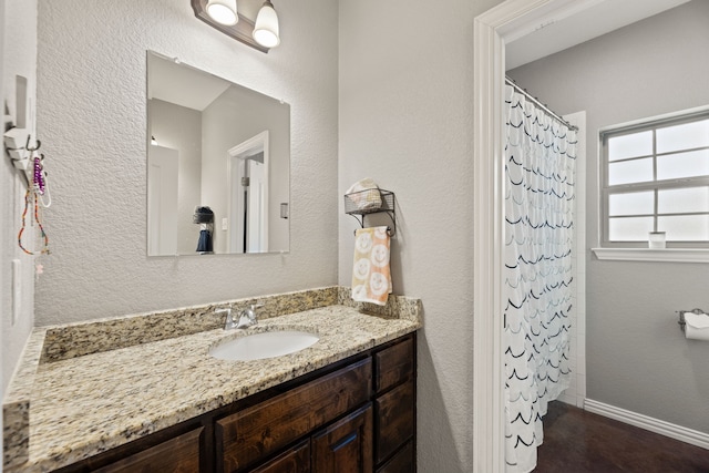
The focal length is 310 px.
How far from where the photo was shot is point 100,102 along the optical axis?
1.05 m

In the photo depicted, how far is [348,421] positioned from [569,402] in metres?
2.15

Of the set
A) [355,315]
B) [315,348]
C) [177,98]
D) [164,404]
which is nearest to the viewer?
[164,404]

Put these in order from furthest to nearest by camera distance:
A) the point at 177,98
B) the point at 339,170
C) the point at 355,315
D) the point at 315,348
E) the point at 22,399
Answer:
the point at 339,170 → the point at 355,315 → the point at 177,98 → the point at 315,348 → the point at 22,399

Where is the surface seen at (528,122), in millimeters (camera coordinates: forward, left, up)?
(1768, -1004, 656)

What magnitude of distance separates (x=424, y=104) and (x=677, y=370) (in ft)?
7.51

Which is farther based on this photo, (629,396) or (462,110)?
(629,396)

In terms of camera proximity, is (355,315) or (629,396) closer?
(355,315)

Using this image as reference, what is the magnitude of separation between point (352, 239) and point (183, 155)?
911 millimetres

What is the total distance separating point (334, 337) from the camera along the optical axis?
1.18 m

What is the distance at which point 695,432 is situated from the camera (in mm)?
1855

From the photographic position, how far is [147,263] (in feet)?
3.78

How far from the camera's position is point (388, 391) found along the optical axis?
1250mm

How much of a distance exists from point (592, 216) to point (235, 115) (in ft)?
8.15

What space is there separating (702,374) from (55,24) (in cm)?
351

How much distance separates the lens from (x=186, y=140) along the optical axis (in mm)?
1288

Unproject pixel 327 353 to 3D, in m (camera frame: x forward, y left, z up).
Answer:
(1.00, 0.09, -0.38)

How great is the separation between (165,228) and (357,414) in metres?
1.01

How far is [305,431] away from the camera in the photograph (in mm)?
932

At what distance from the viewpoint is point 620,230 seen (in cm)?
225

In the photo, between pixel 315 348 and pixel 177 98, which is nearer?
pixel 315 348

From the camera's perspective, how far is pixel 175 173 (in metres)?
1.25

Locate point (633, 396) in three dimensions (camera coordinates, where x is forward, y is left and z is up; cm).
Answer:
(207, -188, -107)
